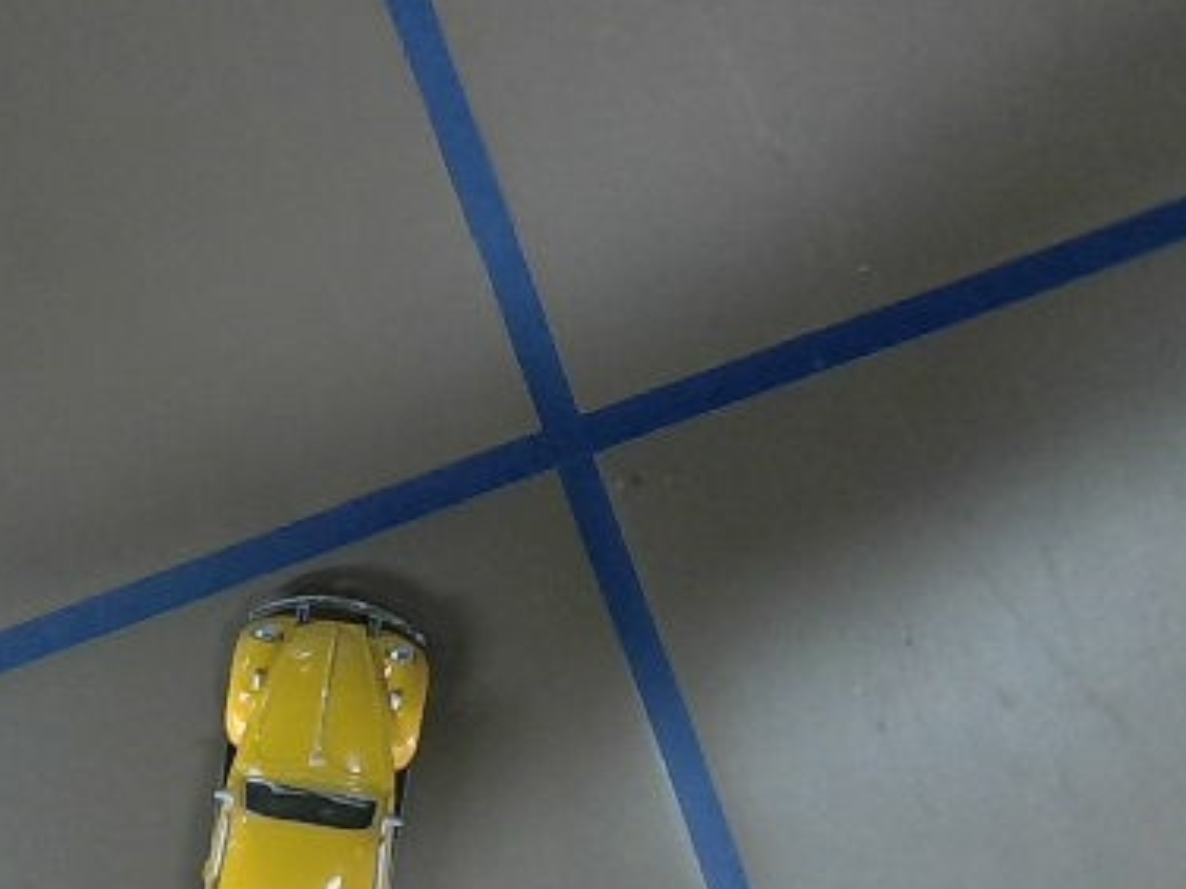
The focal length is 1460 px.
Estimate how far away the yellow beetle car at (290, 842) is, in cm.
34.0
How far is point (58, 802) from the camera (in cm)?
35.5
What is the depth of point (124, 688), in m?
0.353
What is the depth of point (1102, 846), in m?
0.359
